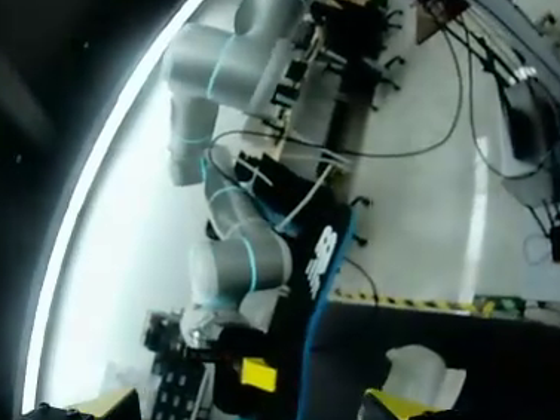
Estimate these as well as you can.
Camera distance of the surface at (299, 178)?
Roughly 96.7 inches from the viewpoint.
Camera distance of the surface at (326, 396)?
Roughly 26.1 inches from the viewpoint.
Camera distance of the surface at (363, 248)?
Roughly 92.0 inches from the viewpoint.
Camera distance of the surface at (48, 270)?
Roughly 90.6 inches from the viewpoint.
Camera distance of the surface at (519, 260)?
Roughly 39.4 inches from the viewpoint.
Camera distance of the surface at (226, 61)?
Roughly 16.8 inches from the viewpoint.
